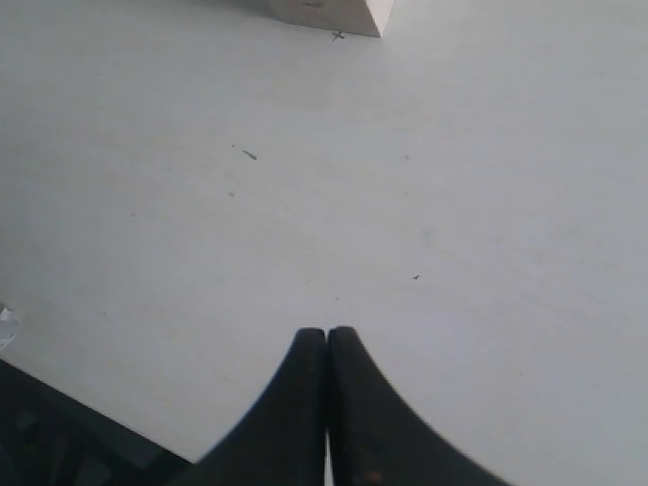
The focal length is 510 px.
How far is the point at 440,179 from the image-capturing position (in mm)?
328

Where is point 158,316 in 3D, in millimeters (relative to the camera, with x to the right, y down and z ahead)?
(-124, 55, 385)

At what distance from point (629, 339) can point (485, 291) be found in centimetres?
7.8

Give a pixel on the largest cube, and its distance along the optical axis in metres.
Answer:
(332, 11), 0.337 metres

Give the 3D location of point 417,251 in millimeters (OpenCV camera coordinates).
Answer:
(60, 6, 327)

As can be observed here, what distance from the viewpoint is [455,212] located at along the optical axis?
0.323 m

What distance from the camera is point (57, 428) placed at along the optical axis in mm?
513

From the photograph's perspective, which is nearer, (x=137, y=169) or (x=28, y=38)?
(x=137, y=169)

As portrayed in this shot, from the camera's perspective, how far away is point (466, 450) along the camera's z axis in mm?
305

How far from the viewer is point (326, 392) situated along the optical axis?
0.332 ft

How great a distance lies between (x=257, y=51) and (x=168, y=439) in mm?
291

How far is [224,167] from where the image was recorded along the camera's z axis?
0.382m

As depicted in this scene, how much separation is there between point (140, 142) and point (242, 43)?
4.48 inches

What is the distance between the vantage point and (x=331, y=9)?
1.096ft

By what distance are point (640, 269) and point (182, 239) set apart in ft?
0.980

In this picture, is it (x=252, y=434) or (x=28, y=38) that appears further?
(x=28, y=38)

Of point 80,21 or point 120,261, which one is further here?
point 80,21

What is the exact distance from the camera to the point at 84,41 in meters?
0.443
